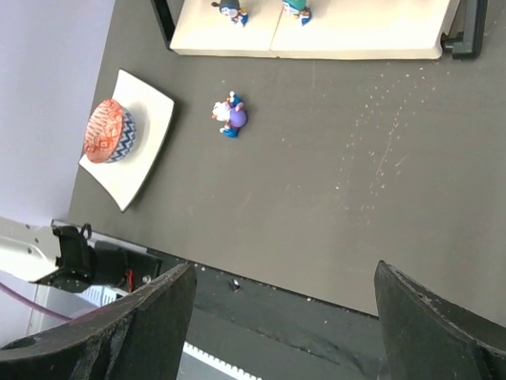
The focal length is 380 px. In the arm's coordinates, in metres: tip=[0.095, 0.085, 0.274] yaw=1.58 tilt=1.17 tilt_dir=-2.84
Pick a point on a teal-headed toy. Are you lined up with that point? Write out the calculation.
Teal-headed toy: pixel (297, 6)
Going straight down, the gripper lands at: (438, 288)
Error right in the image ≈ -0.123 m
Error up in the image ≈ 0.334 m
Image right, in the arm's axes = (cos(yaw), sin(yaw)) = (cos(1.58), sin(1.58)) = (-0.009, 1.000)
Image up, in the arm's axes = (-sin(yaw), cos(yaw)) = (-1.000, -0.009)
Move = error right · image right + error up · image up = -0.123 · (-0.009, 1.000) + 0.334 · (-1.000, -0.009) = (-0.333, -0.126) m
New position = tip + move = (0.095, 0.085) + (-0.333, -0.126) = (-0.238, -0.041) m
Distance to move = √((-0.333)² + (-0.126)²) = 0.356 m
Lined up (within 0.02 m)? 0.356 ≥ 0.02, so no
